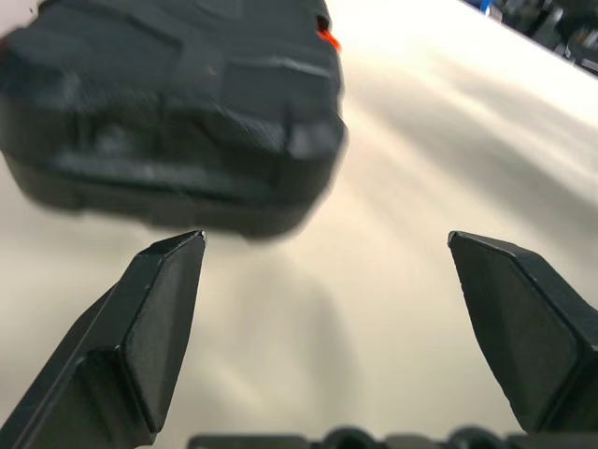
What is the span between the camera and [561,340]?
0.203 feet

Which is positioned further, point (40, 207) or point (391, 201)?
point (391, 201)

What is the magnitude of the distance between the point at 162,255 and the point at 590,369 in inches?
3.09

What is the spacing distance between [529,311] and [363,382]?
7.0 centimetres

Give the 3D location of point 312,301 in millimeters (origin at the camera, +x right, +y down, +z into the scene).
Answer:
(5, 28, 139)

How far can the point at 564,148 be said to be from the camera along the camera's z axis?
333 millimetres

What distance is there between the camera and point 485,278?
8.5cm

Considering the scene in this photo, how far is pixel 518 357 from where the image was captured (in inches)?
2.85

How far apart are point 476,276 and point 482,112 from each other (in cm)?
27.8

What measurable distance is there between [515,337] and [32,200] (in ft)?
0.48

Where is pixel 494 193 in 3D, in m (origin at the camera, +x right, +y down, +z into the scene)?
(0.128, -0.023, 0.239)

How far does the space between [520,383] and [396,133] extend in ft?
0.64

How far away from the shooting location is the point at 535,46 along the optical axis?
54.1 cm

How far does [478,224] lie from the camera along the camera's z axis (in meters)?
0.21

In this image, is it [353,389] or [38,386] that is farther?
[353,389]

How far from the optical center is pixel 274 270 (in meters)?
0.14

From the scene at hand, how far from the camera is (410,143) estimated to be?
9.42 inches

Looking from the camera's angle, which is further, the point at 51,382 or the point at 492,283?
the point at 492,283

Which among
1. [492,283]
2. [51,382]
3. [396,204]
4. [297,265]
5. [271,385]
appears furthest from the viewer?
[396,204]

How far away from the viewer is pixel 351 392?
0.400ft

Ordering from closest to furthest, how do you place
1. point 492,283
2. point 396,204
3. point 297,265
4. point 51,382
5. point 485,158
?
point 51,382 < point 492,283 < point 297,265 < point 396,204 < point 485,158

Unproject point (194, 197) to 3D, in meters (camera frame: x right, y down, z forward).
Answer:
(-0.035, -0.010, 0.124)

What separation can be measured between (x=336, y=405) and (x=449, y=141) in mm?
209
